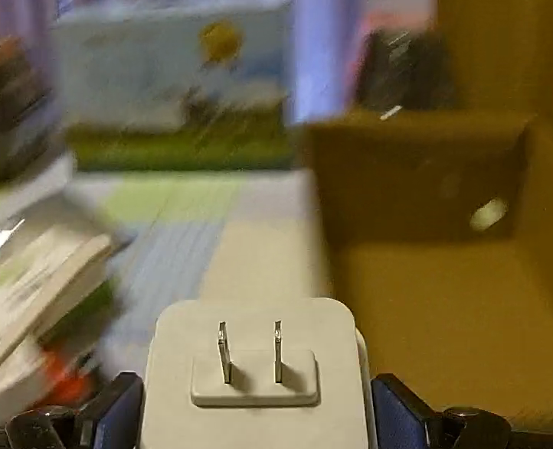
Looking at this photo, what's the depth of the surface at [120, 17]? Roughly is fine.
Around 593 mm.
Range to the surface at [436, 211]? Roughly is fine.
Around 516 mm.
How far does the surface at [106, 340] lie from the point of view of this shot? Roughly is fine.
Around 433 mm.
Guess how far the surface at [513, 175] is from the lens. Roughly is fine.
Around 499 mm.
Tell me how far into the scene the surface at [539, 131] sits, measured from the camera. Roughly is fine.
Around 459 mm.
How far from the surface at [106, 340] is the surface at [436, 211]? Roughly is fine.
Around 309 mm.
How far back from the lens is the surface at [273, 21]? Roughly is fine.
Around 588 mm.
